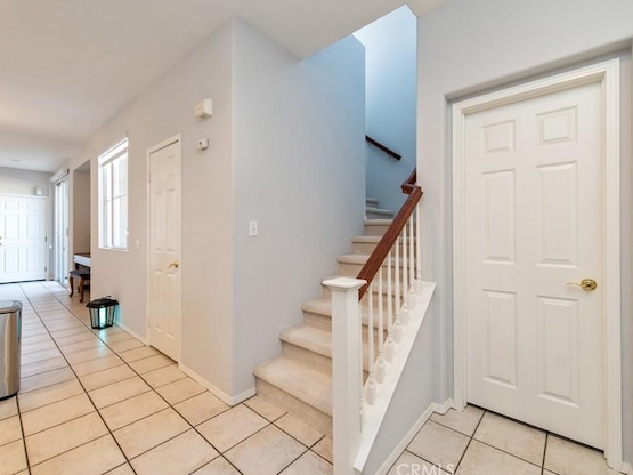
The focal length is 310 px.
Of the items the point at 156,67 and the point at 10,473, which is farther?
the point at 156,67

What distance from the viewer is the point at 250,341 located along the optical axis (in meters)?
2.29

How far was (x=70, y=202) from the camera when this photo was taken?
249 inches

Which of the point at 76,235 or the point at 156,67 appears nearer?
the point at 156,67

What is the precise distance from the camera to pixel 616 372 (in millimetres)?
1443

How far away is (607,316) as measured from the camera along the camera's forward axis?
147 cm

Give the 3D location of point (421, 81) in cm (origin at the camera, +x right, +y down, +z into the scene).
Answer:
(72, -106, 206)

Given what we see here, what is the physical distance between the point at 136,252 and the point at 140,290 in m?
0.42

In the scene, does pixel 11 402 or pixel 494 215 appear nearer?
pixel 494 215

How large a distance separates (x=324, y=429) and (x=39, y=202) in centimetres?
900

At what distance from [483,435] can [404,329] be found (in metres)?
0.76

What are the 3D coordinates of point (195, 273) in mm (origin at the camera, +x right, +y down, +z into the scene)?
(-971, 292, 2554)

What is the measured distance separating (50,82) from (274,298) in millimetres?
3180

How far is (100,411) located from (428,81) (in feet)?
10.2

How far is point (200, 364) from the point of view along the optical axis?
251 centimetres

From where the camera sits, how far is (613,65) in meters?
1.45

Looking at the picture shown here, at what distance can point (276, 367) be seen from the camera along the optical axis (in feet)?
7.57

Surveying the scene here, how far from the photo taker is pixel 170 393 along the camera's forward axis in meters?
2.36

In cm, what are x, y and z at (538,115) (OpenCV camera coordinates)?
(130, -71, 172)

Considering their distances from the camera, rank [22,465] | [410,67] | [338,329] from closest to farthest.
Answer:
[338,329] < [22,465] < [410,67]

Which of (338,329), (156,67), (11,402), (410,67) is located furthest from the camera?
(410,67)

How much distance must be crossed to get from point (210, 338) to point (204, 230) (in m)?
0.83

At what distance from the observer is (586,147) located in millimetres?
1563
